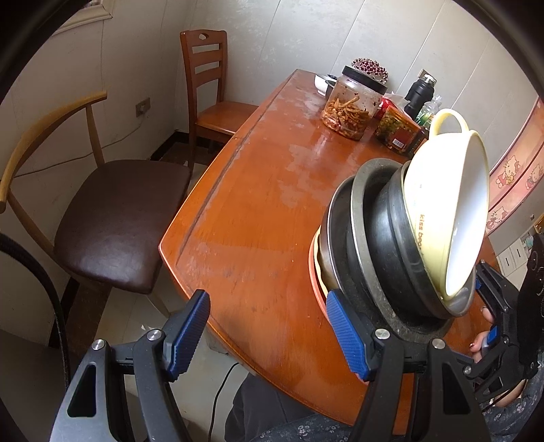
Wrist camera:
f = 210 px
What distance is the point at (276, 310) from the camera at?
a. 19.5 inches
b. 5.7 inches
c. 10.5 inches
b. 5.7 inches
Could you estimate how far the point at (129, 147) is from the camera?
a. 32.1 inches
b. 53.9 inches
a. 32.1 inches
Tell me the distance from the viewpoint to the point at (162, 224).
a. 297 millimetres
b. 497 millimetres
b. 497 millimetres
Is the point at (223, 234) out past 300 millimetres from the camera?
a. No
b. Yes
a. No
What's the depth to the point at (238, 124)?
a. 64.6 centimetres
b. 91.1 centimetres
b. 91.1 centimetres
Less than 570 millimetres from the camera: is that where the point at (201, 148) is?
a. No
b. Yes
a. No
